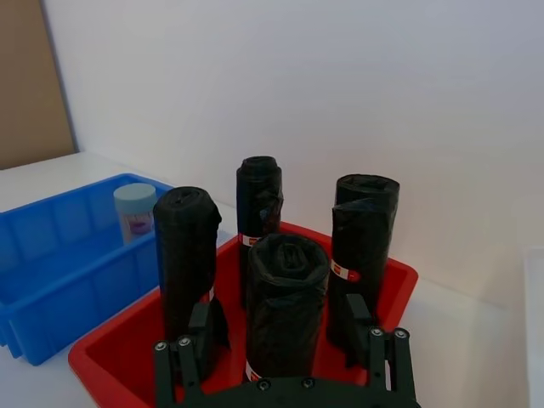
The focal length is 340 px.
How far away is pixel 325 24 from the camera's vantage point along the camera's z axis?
0.373 m

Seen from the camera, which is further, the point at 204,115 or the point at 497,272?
the point at 204,115

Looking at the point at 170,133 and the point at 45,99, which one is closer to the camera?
the point at 170,133

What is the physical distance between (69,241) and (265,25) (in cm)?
37.5

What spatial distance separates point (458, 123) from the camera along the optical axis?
0.332m

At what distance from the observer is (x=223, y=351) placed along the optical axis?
30.3cm

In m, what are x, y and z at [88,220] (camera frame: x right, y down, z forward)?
(-0.247, 0.022, 0.452)

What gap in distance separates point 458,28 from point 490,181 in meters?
0.150

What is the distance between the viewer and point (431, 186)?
36.9 cm

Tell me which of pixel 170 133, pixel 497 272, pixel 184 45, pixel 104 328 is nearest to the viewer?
pixel 104 328

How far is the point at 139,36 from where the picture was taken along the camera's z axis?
544mm

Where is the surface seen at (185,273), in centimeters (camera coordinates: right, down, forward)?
(-5.6, 4.5, 21.8)

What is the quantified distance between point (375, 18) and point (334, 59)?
0.193 ft

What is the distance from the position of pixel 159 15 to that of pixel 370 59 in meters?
0.341

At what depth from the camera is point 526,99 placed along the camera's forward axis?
295 mm

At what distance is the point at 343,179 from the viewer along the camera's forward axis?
0.856 feet

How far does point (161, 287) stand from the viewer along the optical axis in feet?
0.765

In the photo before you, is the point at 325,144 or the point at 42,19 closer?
the point at 325,144

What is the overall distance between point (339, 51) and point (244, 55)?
0.450 feet

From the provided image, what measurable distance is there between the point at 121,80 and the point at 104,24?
94mm

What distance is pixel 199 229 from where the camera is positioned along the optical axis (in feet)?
0.680

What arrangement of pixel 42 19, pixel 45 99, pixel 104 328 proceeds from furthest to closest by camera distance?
pixel 45 99
pixel 42 19
pixel 104 328

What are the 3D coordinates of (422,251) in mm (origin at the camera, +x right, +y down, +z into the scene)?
(183, 57, 403)
